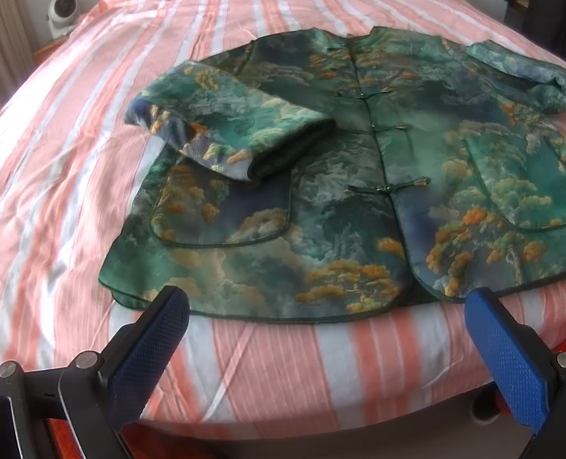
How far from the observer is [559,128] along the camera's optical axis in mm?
378

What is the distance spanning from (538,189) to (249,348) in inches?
13.21

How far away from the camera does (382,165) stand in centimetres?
33.9

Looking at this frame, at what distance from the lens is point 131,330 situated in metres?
0.087

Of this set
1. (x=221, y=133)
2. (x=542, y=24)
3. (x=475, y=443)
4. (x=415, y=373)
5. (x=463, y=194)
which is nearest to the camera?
(x=415, y=373)

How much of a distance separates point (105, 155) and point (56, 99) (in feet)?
1.143

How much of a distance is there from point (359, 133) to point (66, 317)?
0.397m

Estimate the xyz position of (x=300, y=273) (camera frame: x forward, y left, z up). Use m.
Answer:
(0.271, -0.014, -0.036)

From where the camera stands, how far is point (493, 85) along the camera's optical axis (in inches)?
16.44

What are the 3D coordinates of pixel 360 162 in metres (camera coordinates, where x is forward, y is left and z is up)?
(0.339, -0.082, 0.071)

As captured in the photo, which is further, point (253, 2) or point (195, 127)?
point (253, 2)

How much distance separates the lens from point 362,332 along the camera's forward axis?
25.8 centimetres

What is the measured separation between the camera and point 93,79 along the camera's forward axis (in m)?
0.631

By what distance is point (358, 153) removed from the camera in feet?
1.144

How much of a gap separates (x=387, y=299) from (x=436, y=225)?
0.297 feet

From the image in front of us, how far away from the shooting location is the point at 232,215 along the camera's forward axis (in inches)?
12.19

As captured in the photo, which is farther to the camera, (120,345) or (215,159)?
(215,159)

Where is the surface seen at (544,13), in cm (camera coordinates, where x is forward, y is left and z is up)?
(105.0, -136.8, 113.4)

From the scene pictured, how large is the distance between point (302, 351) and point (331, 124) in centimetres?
25.7

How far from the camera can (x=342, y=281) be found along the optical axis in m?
0.261

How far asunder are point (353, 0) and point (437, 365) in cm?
103.2

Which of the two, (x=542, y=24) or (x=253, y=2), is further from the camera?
(x=542, y=24)

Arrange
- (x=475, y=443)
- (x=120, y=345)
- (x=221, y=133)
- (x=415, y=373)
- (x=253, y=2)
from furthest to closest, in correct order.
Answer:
1. (x=253, y=2)
2. (x=475, y=443)
3. (x=221, y=133)
4. (x=415, y=373)
5. (x=120, y=345)
